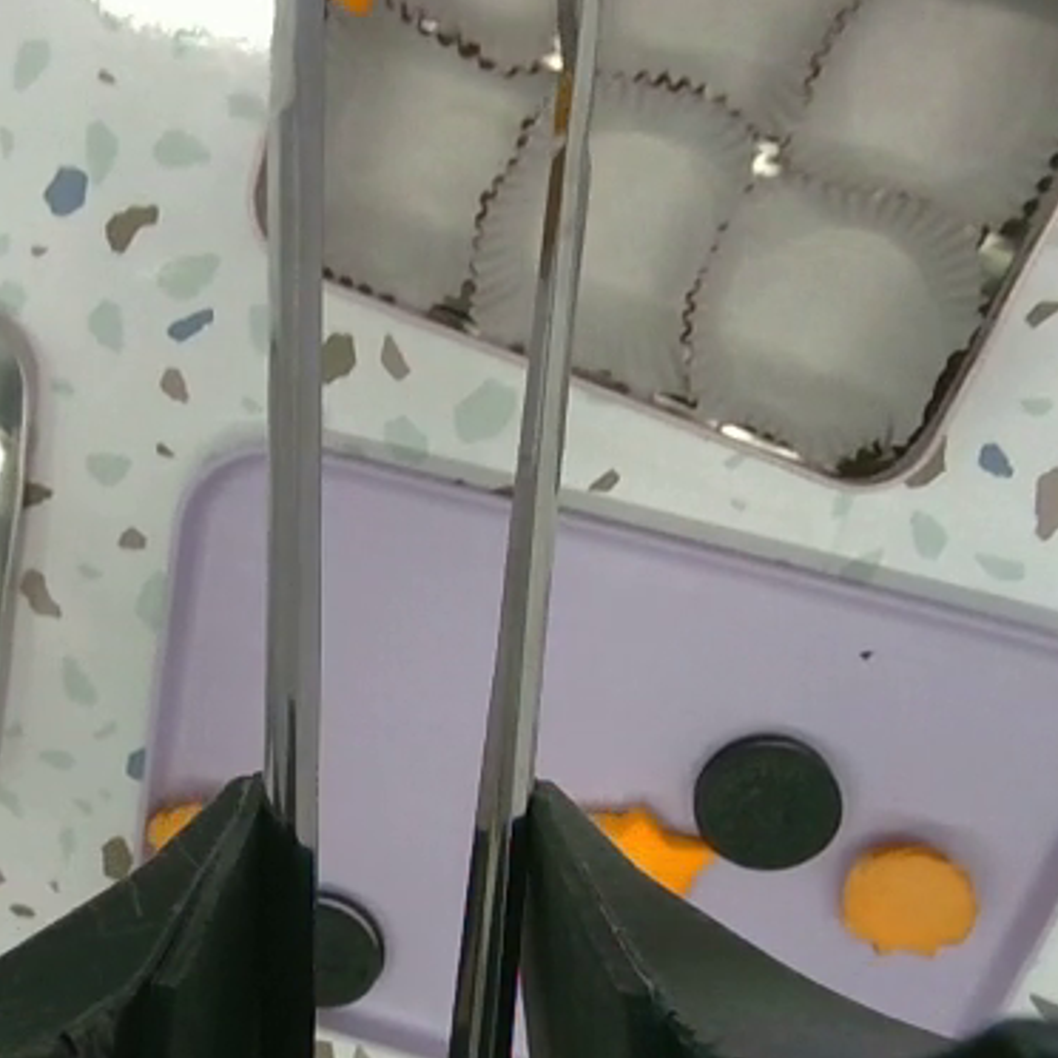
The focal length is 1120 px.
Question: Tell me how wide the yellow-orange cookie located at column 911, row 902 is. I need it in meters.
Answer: Around 0.040 meters across.

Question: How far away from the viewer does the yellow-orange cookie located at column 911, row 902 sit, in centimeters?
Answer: 35.9 centimeters or so.

